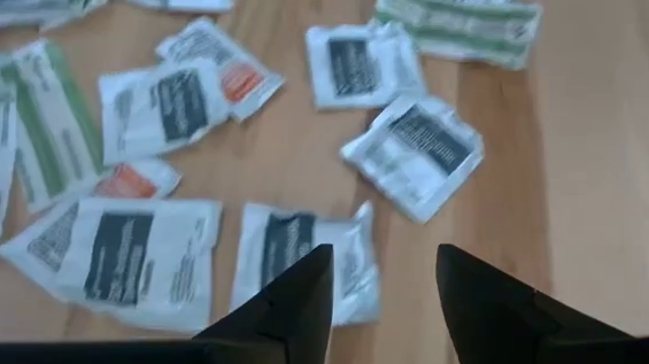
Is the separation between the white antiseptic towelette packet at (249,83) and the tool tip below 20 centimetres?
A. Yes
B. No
A. Yes

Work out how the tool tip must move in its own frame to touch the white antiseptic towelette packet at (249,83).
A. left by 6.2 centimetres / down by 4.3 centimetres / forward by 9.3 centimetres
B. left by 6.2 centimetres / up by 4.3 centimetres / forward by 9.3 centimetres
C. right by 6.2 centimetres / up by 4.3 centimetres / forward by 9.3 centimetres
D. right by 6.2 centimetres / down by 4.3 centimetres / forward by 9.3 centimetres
B. left by 6.2 centimetres / up by 4.3 centimetres / forward by 9.3 centimetres

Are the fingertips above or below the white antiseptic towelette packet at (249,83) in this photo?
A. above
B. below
B. below

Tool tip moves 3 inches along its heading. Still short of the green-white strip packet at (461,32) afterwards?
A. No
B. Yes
B. Yes

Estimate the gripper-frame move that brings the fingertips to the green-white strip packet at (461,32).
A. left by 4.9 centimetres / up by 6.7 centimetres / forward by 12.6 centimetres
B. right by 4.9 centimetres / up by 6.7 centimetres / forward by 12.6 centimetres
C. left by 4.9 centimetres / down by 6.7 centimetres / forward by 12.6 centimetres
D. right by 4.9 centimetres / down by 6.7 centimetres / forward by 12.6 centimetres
B. right by 4.9 centimetres / up by 6.7 centimetres / forward by 12.6 centimetres

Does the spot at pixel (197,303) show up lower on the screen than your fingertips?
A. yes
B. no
A. yes

